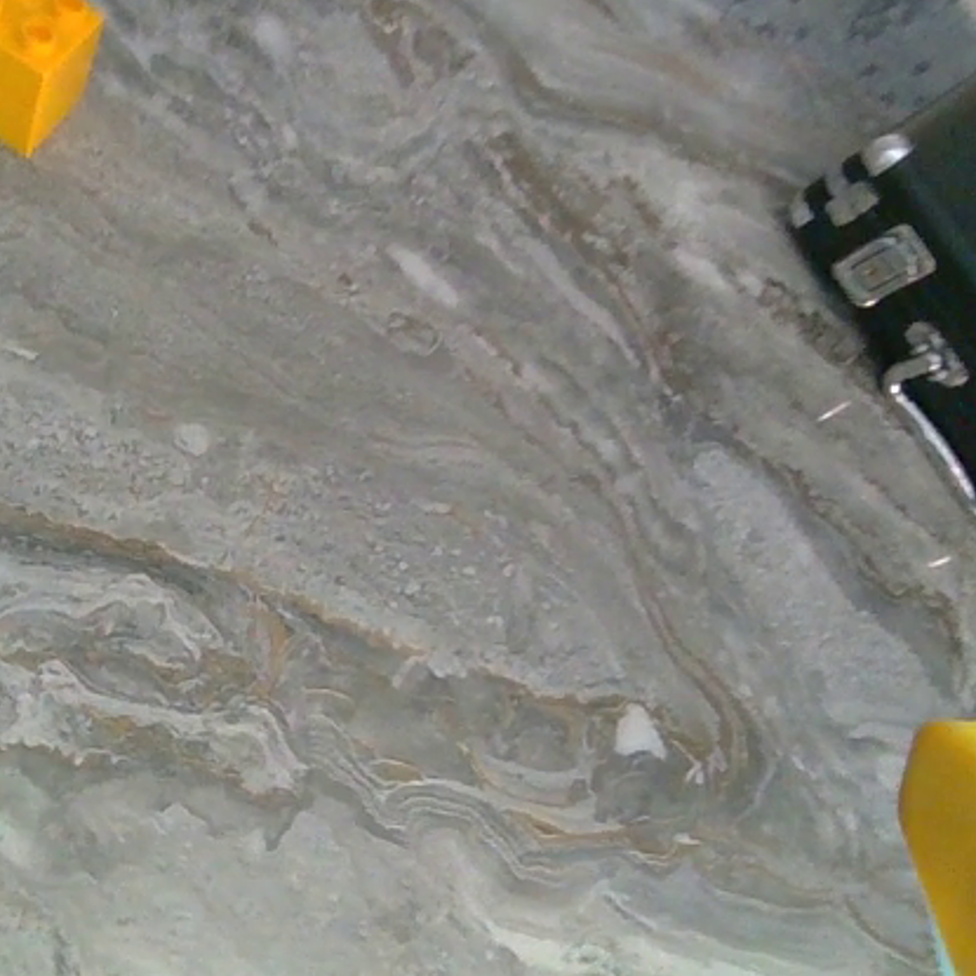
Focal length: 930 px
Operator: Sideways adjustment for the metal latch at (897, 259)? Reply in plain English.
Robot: The lateral shift required before the jaws line up with the metal latch at (897, 259) is 0.221 meters to the right.
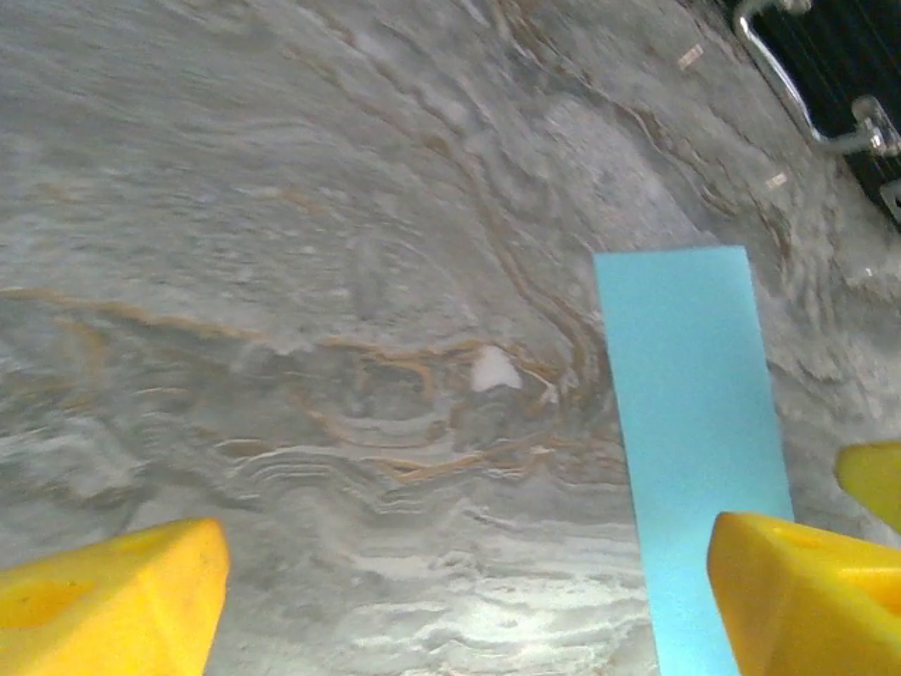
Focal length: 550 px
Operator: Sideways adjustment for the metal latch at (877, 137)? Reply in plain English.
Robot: The lateral shift required before the jaws line up with the metal latch at (877, 137) is 0.222 meters to the right.
